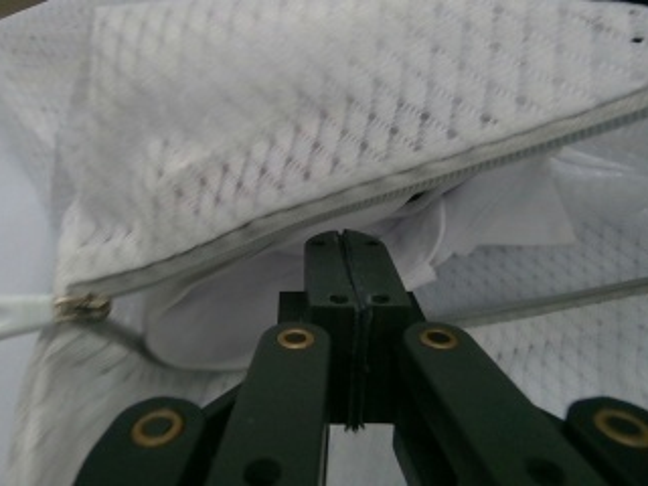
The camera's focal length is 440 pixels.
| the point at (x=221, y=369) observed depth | 12 centimeters. |
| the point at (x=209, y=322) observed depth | 12 centimeters. |
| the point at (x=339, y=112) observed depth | 8 centimeters. |
